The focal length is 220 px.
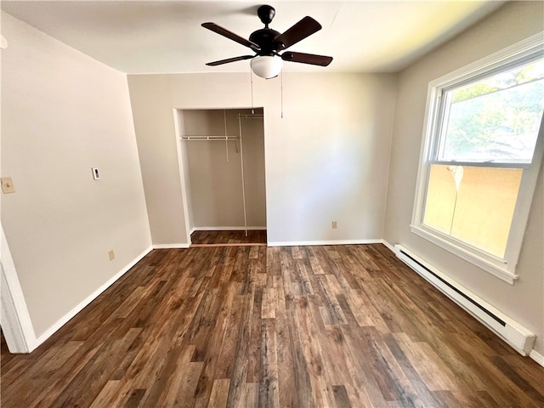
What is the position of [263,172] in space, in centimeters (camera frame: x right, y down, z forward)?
(-17, -60, 409)

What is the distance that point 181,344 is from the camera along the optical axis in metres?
1.68

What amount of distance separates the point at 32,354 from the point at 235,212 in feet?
9.94

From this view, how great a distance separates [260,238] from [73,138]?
275 cm

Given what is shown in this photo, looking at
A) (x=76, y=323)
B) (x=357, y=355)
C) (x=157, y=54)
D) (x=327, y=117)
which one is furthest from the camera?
(x=327, y=117)

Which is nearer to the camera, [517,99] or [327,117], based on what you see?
[517,99]

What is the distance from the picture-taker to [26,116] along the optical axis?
1680 mm

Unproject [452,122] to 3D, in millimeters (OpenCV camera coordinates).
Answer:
(1902, -855, 2277)

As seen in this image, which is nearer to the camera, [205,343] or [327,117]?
[205,343]

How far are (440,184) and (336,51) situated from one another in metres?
1.86

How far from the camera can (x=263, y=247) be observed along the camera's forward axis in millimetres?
3455

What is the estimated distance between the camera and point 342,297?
2213mm

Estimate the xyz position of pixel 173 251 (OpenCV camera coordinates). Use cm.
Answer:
(-153, 73, 337)

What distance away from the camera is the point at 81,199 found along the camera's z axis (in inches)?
84.4

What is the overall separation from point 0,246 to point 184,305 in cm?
139

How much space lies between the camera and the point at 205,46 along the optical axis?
7.12ft

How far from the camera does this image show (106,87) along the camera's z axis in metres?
2.54

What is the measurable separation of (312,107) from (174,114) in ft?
6.38

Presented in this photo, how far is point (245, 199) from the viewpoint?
4.20 metres

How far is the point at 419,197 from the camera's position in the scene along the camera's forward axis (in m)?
2.66

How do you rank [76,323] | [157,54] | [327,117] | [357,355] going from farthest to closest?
[327,117] > [157,54] > [76,323] > [357,355]

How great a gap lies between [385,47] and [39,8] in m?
2.93

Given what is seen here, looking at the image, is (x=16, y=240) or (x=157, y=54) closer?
(x=16, y=240)
